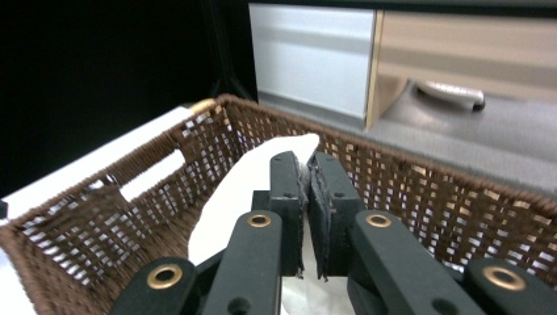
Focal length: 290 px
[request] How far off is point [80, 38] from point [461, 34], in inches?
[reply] 55.0in
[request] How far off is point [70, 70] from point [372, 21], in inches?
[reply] 47.1in
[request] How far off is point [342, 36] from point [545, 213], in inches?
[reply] 52.0in
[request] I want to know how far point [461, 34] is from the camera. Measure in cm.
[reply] 110.2cm
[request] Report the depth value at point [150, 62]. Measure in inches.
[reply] 47.8in
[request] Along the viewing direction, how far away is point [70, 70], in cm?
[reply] 97.0cm
